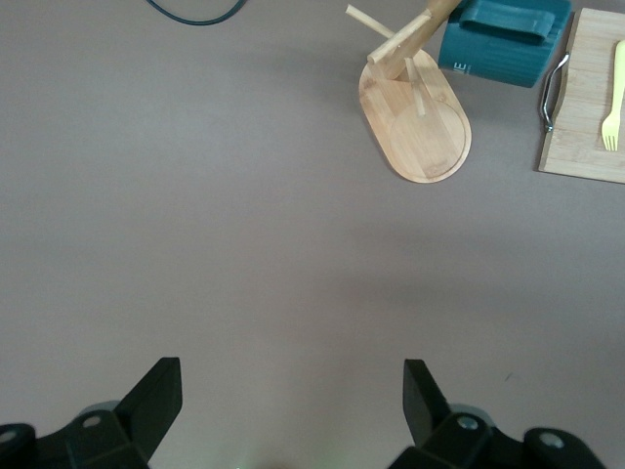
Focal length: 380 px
depth of the rack
In millimeters, please. Answer in JSON.
Answer: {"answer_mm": 588}
Find the cup. Give the pixel, then the depth in millimeters. Answer in JSON.
Answer: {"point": [504, 40], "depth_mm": 347}
Determine the distance from the surface at x=129, y=287 to the surface at x=170, y=439. In millimeters, please. Answer in JSON.
Answer: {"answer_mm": 291}
Tell me the distance from the viewpoint to the surface at x=608, y=308. In millimeters, please. Answer in JSON.
Answer: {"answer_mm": 648}
